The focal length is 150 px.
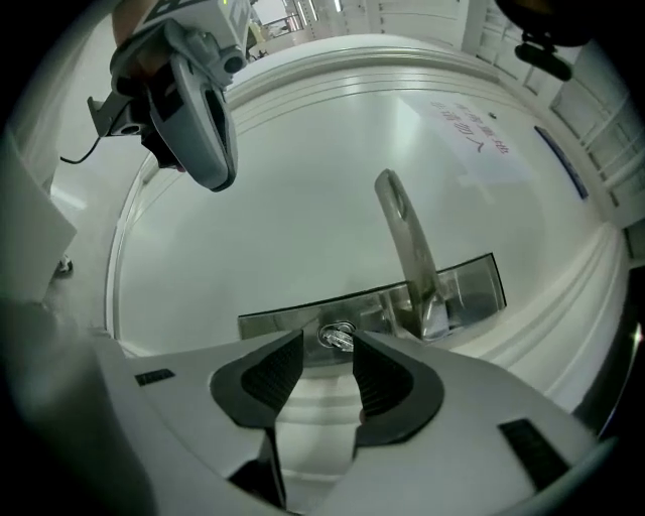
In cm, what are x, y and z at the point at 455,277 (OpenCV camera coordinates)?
(14.4, 2.3, 13.6)

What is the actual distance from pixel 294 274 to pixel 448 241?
0.619 feet

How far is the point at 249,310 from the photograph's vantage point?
0.592ft

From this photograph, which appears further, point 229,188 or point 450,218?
point 229,188

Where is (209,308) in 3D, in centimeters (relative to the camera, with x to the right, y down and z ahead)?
(-17.5, 8.0, 19.4)

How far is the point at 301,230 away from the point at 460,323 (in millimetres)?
213

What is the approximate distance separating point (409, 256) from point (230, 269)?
0.22 metres

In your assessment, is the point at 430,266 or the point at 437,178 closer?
the point at 430,266

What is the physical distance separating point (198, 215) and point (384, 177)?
337mm

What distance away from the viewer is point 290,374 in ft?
0.31

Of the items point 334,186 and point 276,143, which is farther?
point 276,143

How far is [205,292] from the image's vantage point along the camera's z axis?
0.20 metres

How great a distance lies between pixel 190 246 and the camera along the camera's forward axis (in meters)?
0.24

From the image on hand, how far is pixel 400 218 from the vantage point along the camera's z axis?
0.10 metres

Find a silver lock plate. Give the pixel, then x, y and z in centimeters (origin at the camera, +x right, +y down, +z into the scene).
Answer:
(374, 302), at (5.1, 4.7, 14.5)

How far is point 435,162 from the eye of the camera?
0.18 m

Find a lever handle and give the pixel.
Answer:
(409,243)

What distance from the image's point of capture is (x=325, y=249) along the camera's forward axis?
180 millimetres

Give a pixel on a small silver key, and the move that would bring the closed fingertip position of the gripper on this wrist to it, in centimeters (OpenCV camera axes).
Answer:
[339,336], offset (2.2, 2.7, 3.6)

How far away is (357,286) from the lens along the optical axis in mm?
161
